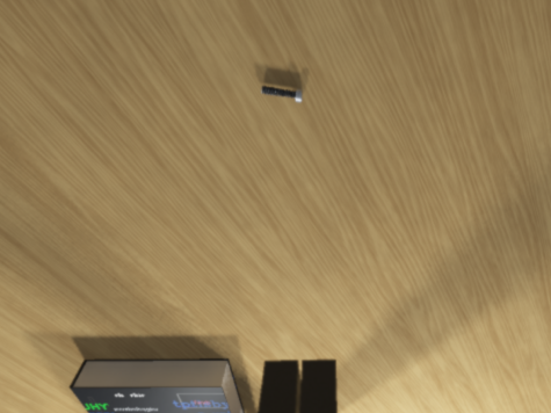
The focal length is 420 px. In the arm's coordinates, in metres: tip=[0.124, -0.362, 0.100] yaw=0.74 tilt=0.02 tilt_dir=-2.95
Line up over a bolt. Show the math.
Bolt: at (283, 93)
Spot straight below the gripper: (318, 132)
Offset right in the picture ≈ -0.019 m
Offset up in the picture ≈ 0.025 m
Picture right, in the arm's axes = (cos(yaw), sin(yaw)) = (cos(0.74), sin(0.74)) = (0.738, 0.674)
Picture up, in the arm's axes = (-sin(yaw), cos(yaw)) = (-0.674, 0.738)
Move = offset right × picture right + offset up × picture up = -0.019 × (0.738, 0.674) + 0.025 × (-0.674, 0.738) = (-0.031, 0.006) m
Goal = tip + move = (0.124, -0.362) + (-0.031, 0.006) = (0.093, -0.356) m
Length of the move = √((-0.031)² + 0.006²) = 0.032 m
Lined up before moving (within 0.02 m)? 0.032 ≥ 0.02, so no
